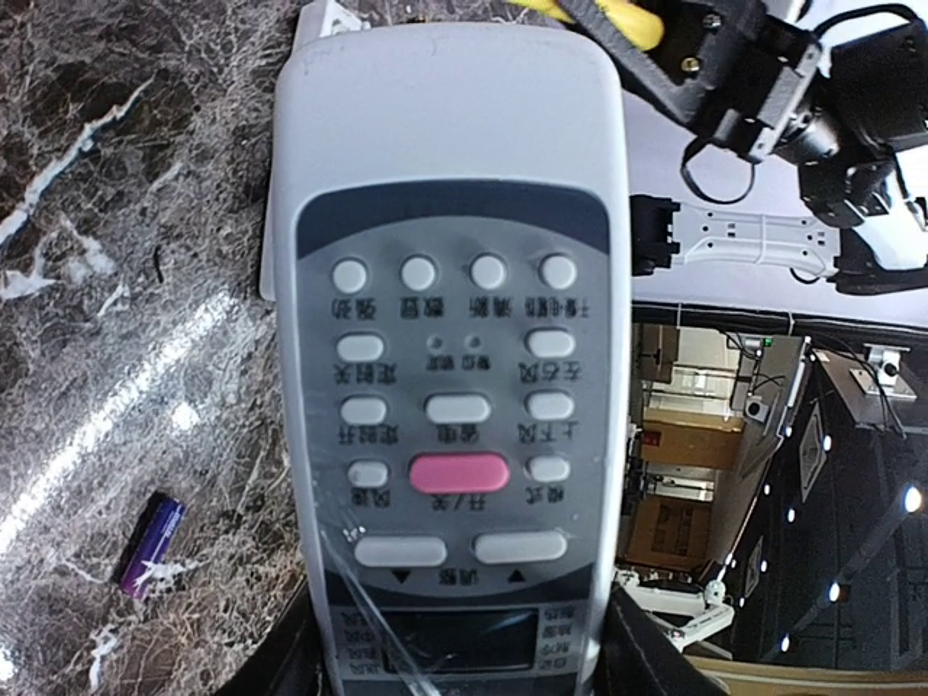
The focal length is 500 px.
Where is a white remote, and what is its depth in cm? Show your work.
Pixel: (450, 195)
Endpoints: (283, 360), (628, 360)
Size in pixels = 628 − 283 = 345 px
Physical size ≈ 5.0 cm
Distance = focal length × physical size / size in pixels = 500 × 5.0 / 345 = 7.2 cm
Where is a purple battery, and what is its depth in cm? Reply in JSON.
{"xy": [168, 514], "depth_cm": 16.1}
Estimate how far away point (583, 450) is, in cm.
7.1
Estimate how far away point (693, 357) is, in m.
5.518
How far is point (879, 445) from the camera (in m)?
3.209
